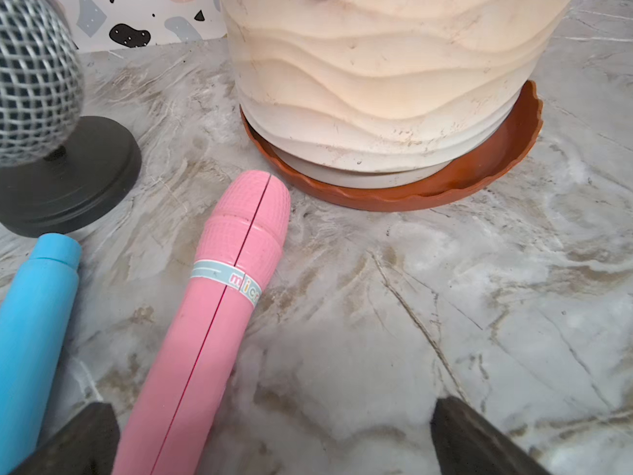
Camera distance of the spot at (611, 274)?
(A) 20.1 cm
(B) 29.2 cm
(A) 20.1 cm
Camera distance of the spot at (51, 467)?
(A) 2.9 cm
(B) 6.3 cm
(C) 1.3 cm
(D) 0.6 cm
(B) 6.3 cm
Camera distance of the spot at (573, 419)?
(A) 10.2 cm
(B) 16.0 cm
(B) 16.0 cm
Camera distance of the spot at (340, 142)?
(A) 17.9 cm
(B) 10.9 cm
(A) 17.9 cm
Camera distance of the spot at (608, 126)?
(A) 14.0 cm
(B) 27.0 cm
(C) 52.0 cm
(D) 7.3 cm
(B) 27.0 cm
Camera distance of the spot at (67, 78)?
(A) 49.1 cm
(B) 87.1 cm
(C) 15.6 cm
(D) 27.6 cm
(C) 15.6 cm
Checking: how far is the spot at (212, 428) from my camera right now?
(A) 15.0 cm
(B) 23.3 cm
(A) 15.0 cm
